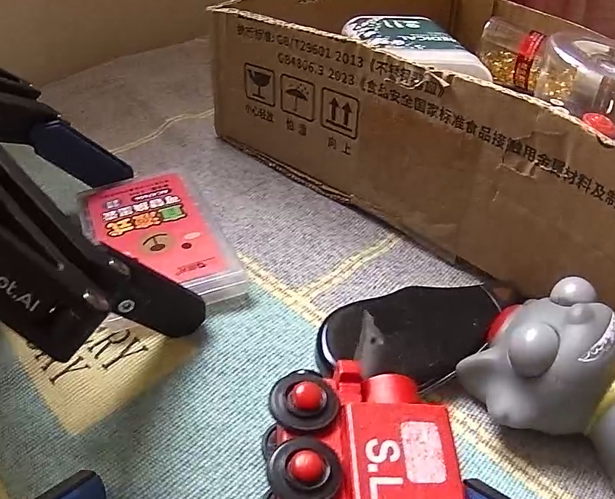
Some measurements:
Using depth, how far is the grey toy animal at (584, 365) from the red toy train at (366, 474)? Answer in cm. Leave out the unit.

7.4

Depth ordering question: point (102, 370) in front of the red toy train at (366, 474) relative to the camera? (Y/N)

N.

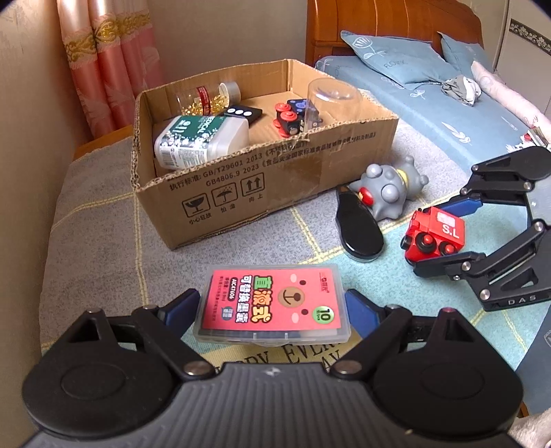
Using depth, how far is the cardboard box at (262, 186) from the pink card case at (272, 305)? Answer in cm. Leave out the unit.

10.5

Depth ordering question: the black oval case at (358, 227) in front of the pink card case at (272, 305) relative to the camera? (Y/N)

N.

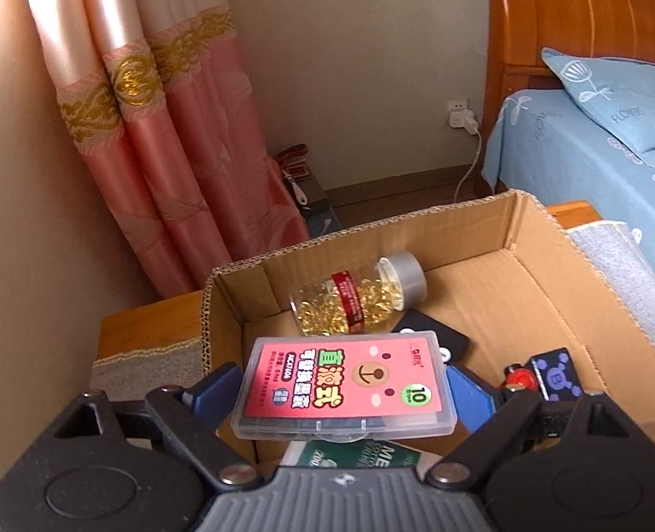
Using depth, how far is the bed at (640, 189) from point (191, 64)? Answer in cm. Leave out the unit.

82.5

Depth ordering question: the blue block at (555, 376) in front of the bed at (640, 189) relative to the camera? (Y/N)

Y.

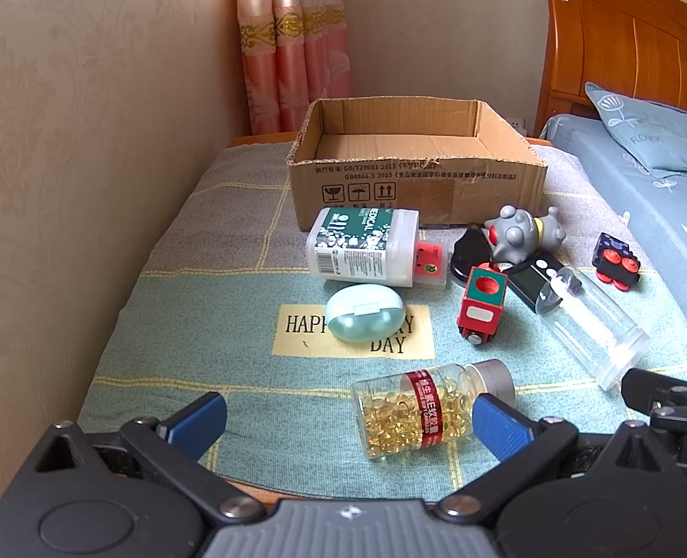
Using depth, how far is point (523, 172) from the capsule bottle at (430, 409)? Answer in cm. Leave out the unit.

25.4

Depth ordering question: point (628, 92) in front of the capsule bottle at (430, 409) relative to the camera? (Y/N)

N.

